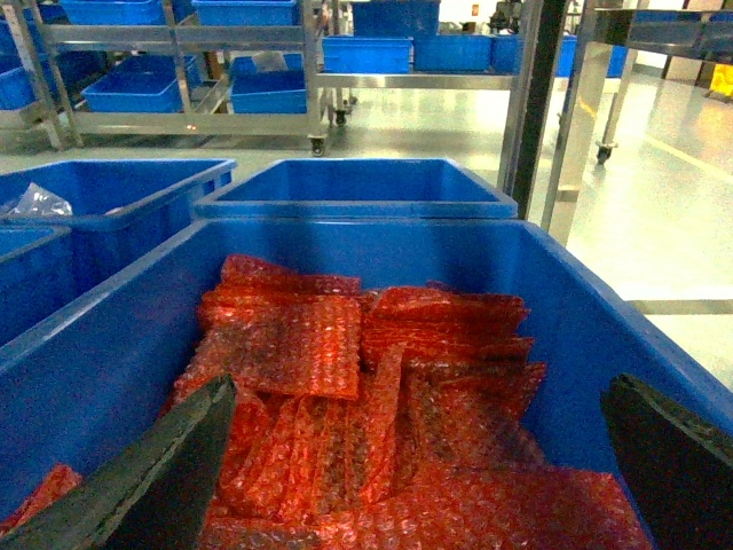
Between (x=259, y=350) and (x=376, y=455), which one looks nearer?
(x=376, y=455)

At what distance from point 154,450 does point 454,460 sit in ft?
0.824

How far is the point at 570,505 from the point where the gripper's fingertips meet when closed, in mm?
179

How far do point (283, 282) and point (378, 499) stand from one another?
0.253 m

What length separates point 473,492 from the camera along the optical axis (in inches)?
9.14

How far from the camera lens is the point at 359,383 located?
356 millimetres

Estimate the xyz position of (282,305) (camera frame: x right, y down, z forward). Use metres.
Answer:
(-0.085, 0.019, 0.429)

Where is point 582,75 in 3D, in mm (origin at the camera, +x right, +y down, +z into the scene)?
(301, -303, 661)

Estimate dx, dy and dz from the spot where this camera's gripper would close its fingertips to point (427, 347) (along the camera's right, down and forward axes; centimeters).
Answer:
(3.5, 2.9, 27.8)

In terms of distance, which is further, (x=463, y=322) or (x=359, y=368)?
(x=463, y=322)

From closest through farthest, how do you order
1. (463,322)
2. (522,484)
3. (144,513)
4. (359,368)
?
(144,513)
(522,484)
(359,368)
(463,322)

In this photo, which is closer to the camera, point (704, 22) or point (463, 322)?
point (463, 322)

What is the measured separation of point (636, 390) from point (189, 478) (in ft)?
0.287

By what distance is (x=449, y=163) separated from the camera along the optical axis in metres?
0.865

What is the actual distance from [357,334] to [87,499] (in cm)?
32.0

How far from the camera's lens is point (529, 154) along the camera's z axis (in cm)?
72.9

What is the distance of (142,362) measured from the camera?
329mm

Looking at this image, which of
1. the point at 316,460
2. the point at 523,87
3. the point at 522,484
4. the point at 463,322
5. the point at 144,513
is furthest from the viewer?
the point at 523,87

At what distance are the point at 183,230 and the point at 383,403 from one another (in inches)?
10.23

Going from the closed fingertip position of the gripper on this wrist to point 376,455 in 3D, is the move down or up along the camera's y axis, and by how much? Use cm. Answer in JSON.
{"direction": "down", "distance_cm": 7.7}

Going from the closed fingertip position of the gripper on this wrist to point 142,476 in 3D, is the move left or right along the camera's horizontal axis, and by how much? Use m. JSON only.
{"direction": "left", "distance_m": 0.044}

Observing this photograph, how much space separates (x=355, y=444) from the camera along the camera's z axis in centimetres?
29.6

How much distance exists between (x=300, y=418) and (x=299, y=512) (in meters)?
0.072

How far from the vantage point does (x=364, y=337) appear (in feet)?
1.264

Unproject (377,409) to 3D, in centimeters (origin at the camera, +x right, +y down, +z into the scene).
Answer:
(0.2, 8.4, 30.9)

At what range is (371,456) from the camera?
269 mm

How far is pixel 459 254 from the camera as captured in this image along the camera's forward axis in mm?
486
